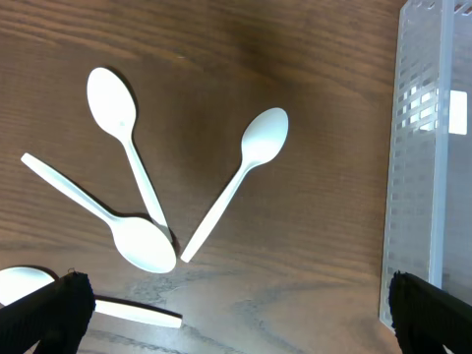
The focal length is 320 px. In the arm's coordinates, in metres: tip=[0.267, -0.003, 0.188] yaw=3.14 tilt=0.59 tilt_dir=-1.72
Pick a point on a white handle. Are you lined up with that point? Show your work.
White handle: at (48, 173)
Where the gripper would land: (214, 240)
Gap right in the picture ≈ -0.150 m
Gap up in the picture ≈ 0.059 m
Picture right, in the arm's axes = (cos(yaw), sin(yaw)) = (cos(3.14), sin(3.14)) = (-1.000, 0.002)
Picture up, in the arm's axes = (-sin(yaw), cos(yaw)) = (-0.002, -1.000)
Move = gap right × picture right + gap up × picture up = -0.150 × (-1.000, 0.002) + 0.059 × (-0.002, -1.000) = (0.150, -0.059) m
Goal = tip + move = (0.267, -0.003) + (0.150, -0.059) = (0.417, -0.062) m
Distance to move = √(0.150² + (-0.059)²) = 0.161 m
Lined up (within 0.02 m)? 0.161 ≥ 0.02, so no
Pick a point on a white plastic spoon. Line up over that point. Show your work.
White plastic spoon: at (265, 137)
Where the gripper would land: (214, 240)
Gap right in the picture ≈ 0.046 m
Gap up in the picture ≈ 0.097 m
Picture right, in the arm's axes = (cos(yaw), sin(yaw)) = (cos(3.14), sin(3.14)) = (-1.000, 0.002)
Picture up, in the arm's axes = (-sin(yaw), cos(yaw)) = (-0.002, -1.000)
Move = gap right × picture right + gap up × picture up = 0.046 × (-1.000, 0.002) + 0.097 × (-0.002, -1.000) = (-0.046, -0.097) m
Goal = tip + move = (0.267, -0.003) + (-0.046, -0.097) = (0.221, -0.100) m
Distance to move = √((-0.046)² + (-0.097)²) = 0.107 m
Already lined up (within 0.02 m)? 0.107 ≥ 0.02, so no
